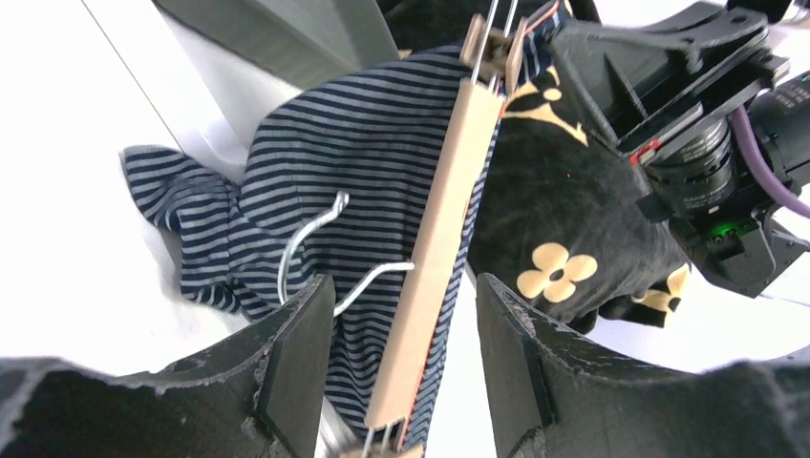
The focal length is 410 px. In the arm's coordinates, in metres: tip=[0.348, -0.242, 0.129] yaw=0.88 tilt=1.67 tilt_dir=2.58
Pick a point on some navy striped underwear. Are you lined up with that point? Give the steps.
Navy striped underwear: pixel (352, 137)
Going straight down, the gripper lands at: (202, 385)
Offset right in the picture ~ -0.019 m (measured in the arm's xy plane; from this camera angle, the point appears right of the landing spot)
Offset up in the picture ~ 0.103 m
Picture right, in the arm's axes = (cos(yaw), sin(yaw)) = (cos(0.88), sin(0.88)) = (0.637, 0.771)
Picture up, in the arm's axes = (-sin(yaw), cos(yaw)) = (-0.771, 0.637)
Move = offset right * picture right + offset up * picture up = -0.019 * (0.637, 0.771) + 0.103 * (-0.771, 0.637) = (-0.092, 0.051) m
New position = tip + move = (0.348, -0.242) + (-0.092, 0.051) = (0.256, -0.191) m
Length of the move = sqrt((-0.092)**2 + 0.051**2) = 0.105 m
Lined up (within 0.02 m)? 0.105 >= 0.02, so no
